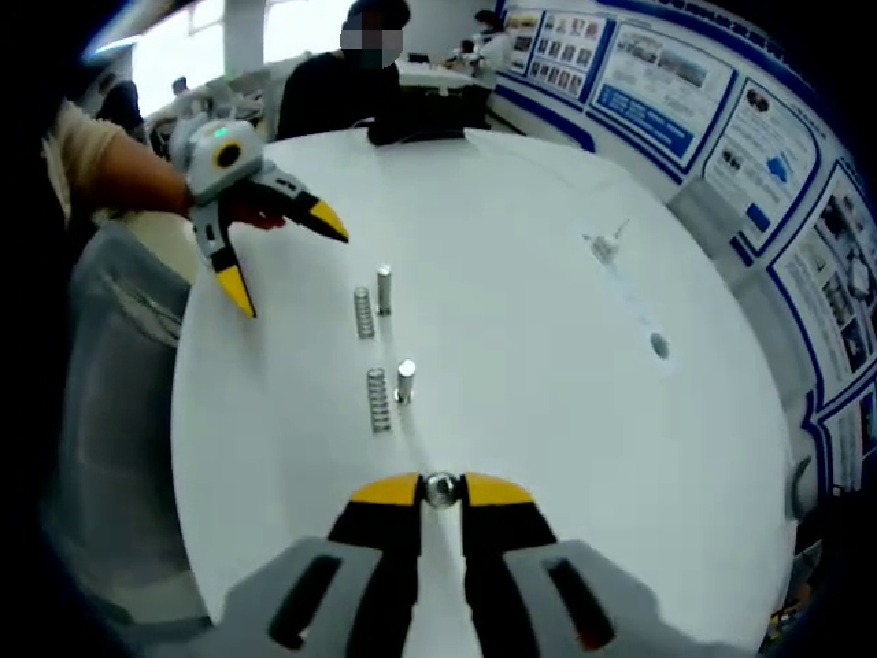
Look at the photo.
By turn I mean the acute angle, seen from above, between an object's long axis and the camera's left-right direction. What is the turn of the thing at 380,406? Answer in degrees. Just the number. 79
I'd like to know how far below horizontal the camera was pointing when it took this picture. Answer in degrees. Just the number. 56
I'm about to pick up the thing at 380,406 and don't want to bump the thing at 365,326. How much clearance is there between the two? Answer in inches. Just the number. 1.4
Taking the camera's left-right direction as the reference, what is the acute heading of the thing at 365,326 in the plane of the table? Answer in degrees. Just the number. 75
